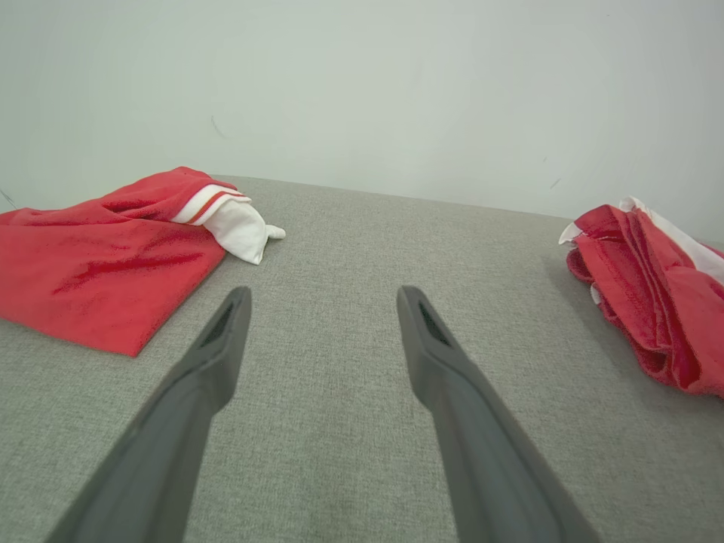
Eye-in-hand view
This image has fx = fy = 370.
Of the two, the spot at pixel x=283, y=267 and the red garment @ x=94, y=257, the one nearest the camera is the red garment @ x=94, y=257.
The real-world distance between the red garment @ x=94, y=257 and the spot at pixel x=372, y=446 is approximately 19 cm.
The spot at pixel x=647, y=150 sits 60 cm from the camera.
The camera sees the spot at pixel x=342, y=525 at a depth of 15 cm.
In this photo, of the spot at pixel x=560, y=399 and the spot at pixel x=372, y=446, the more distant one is the spot at pixel x=560, y=399.
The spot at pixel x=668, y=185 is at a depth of 63 cm.
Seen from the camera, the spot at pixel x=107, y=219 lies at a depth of 21 cm.
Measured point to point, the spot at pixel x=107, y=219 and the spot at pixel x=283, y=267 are 12 cm apart.
